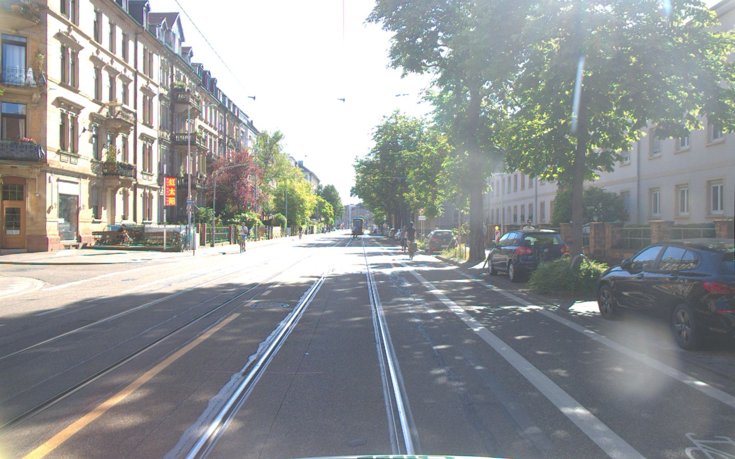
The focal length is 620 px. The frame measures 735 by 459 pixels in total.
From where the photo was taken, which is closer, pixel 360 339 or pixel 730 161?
pixel 360 339

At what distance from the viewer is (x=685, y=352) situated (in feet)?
26.8

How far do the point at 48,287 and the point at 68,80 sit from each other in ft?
77.9

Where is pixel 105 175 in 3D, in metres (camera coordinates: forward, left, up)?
(40.22, 17.42, 3.13)

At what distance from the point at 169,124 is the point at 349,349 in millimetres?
50767

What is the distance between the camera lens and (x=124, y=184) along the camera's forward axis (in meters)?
42.7

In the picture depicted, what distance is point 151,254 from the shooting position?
3236cm

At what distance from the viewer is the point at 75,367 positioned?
21.9ft

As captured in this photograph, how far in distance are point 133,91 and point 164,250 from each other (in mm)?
15064

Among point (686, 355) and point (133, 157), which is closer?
point (686, 355)

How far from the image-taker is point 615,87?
621 inches

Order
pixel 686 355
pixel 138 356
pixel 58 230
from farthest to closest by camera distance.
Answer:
pixel 58 230
pixel 686 355
pixel 138 356

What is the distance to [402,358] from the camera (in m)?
7.23

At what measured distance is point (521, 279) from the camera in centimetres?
1832

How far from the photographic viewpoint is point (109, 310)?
36.4 feet

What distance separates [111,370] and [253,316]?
12.6 ft

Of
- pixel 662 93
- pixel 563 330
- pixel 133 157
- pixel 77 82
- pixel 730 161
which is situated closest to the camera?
pixel 563 330

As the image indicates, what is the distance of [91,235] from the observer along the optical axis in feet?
124

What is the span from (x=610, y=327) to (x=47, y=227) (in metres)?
31.1

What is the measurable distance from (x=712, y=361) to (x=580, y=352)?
153 cm

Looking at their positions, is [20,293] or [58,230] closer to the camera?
[20,293]

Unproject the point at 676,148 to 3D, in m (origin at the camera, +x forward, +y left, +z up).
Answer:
(29.97, -14.70, 3.59)

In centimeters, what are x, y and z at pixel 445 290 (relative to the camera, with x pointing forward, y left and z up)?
(1512, -175, -152)
